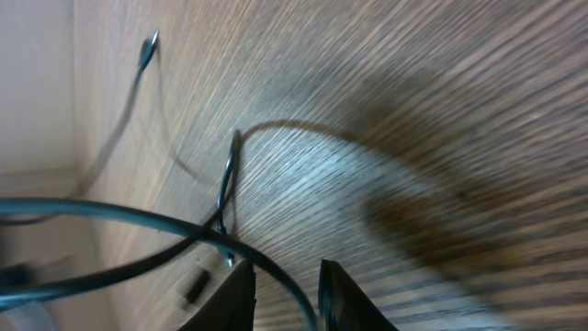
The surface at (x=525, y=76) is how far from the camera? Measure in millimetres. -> Around 67 mm.
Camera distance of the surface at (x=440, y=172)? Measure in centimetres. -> I'd estimate 8.5 cm.
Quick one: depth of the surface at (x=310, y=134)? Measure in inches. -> The surface at (x=310, y=134) sits about 4.8 in away.
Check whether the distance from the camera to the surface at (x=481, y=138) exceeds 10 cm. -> no
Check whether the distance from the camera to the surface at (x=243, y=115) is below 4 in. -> no
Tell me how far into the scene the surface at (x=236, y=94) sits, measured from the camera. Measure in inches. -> Depth: 6.2 in.
